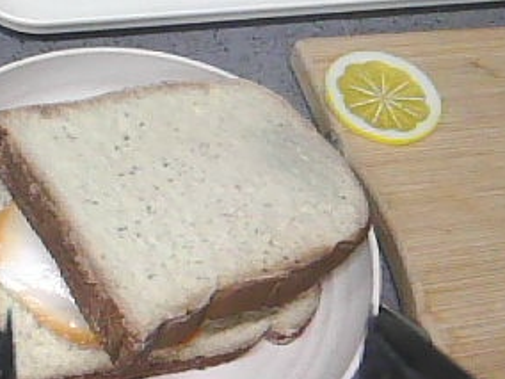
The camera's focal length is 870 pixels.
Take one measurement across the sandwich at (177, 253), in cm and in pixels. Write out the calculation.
Real span ≈ 11.4 cm
Edge pixels: (150, 86), (197, 367)
Span in pixels = √((197 - 150)² + (367 - 86)²) = 285 px
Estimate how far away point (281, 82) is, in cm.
44.4
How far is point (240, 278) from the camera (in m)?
0.303
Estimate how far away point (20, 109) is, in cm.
32.7
